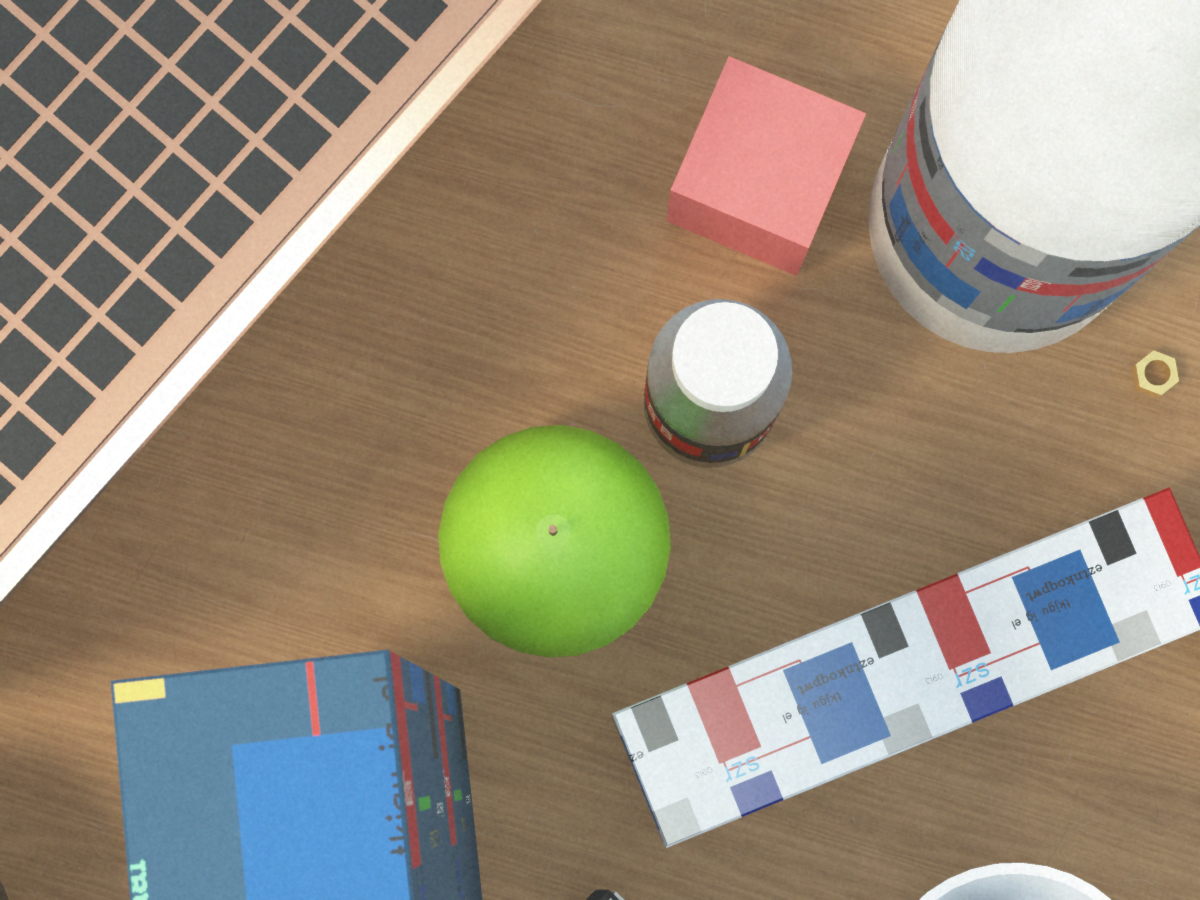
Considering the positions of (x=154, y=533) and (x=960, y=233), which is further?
(x=154, y=533)

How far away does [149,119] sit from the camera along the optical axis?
83.6 centimetres

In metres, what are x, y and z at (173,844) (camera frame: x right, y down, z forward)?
(-0.087, 0.081, 0.528)

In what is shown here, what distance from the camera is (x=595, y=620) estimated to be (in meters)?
0.775

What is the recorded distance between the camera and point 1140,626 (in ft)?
2.599

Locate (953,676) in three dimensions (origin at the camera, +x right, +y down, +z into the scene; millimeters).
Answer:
(108, 69, 790)

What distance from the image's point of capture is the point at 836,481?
836 millimetres

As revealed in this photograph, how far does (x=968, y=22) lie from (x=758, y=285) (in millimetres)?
230

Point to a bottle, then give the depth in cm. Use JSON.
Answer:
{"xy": [716, 382], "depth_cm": 73.9}

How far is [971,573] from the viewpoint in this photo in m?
0.794

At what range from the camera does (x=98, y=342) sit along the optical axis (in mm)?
827

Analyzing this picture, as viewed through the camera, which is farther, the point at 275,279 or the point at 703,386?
the point at 703,386

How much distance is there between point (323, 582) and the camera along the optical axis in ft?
2.727

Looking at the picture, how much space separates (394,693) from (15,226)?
35.0 centimetres

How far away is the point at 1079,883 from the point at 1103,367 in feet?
0.621

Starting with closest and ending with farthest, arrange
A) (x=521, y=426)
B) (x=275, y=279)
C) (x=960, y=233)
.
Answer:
(x=275, y=279) < (x=960, y=233) < (x=521, y=426)

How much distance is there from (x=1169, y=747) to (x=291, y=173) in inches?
13.28

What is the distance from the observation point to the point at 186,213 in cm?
83.3

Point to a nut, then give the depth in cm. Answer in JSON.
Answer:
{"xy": [1166, 365], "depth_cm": 83.5}
